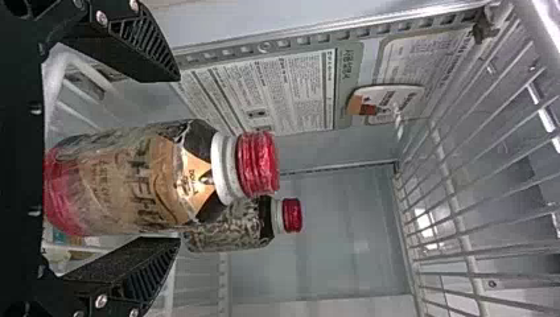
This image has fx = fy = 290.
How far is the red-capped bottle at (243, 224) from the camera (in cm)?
30.7
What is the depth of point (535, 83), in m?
0.156
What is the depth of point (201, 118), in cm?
29.7
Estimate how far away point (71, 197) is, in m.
0.150
